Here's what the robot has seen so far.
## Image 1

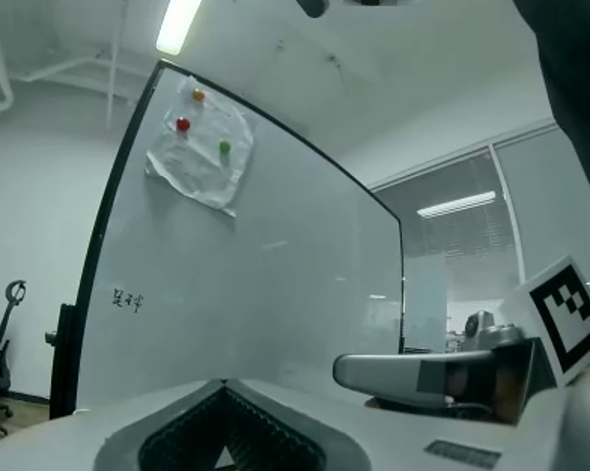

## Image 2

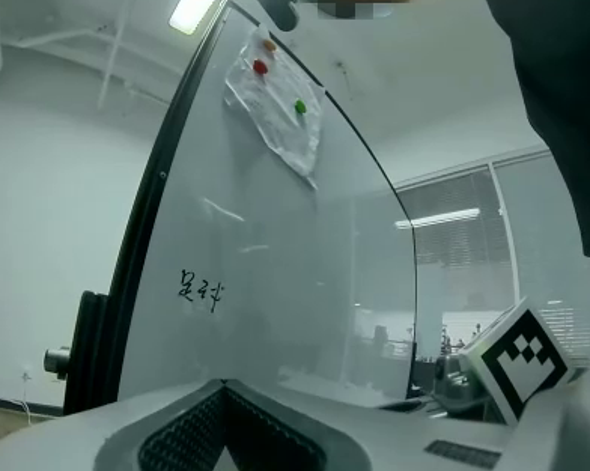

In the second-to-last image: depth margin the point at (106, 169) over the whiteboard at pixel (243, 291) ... 133.2 cm
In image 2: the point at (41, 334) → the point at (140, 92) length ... 263.8 cm
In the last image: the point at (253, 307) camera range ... 23.6 cm
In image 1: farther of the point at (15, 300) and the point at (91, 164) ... the point at (91, 164)
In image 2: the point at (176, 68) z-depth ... 192.2 cm
